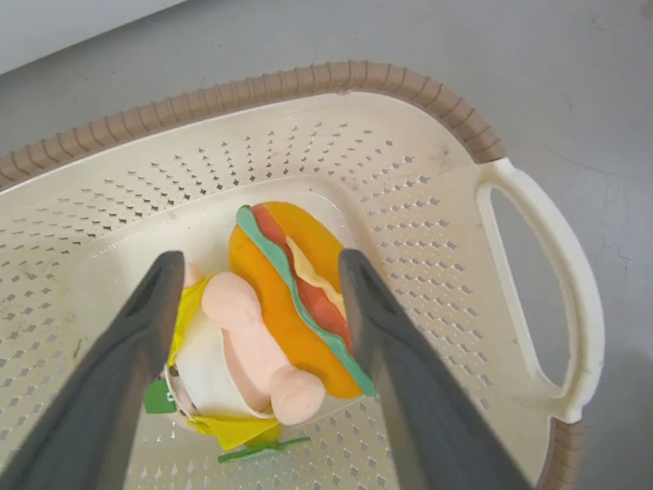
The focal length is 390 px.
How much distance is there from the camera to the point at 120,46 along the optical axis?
280 millimetres

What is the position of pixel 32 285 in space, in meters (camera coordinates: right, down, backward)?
(-0.207, 0.029, -0.247)

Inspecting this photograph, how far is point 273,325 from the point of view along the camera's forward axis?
0.232 metres

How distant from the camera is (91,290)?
0.285 metres

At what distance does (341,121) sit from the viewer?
19.5 centimetres

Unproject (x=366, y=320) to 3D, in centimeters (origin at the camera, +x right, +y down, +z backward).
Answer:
(0.8, 1.5, -8.1)

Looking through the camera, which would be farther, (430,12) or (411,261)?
(430,12)

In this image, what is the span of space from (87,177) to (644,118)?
435 mm

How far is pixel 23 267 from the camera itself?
233mm

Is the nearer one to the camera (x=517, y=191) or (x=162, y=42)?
(x=517, y=191)

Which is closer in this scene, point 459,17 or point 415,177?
point 415,177

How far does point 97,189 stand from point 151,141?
0.192 ft

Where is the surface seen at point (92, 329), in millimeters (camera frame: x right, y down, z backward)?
(-183, 67, -284)

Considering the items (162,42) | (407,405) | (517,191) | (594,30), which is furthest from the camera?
(594,30)

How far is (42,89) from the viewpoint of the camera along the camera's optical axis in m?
0.271

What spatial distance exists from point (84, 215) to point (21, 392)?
12.2 centimetres

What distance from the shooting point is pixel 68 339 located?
27.6cm

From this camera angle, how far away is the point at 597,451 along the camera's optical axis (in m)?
0.363

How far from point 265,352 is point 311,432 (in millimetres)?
99

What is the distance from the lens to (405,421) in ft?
0.215

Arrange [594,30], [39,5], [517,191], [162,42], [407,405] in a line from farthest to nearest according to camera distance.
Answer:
[594,30], [162,42], [39,5], [517,191], [407,405]

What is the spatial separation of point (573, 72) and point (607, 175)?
3.60 inches

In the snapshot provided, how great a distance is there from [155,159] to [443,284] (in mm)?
172
